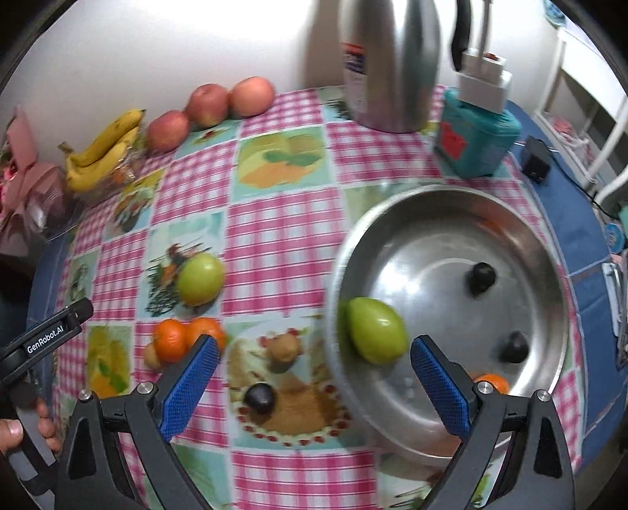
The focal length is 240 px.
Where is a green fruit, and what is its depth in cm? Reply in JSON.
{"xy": [377, 334], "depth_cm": 15.3}
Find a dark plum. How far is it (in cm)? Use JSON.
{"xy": [259, 396], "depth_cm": 15.9}
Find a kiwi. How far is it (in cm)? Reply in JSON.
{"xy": [282, 348], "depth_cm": 17.1}
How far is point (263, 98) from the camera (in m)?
0.29
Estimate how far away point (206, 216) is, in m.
0.26
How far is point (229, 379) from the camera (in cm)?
18.6
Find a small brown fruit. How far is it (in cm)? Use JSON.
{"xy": [150, 357], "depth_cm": 18.0}
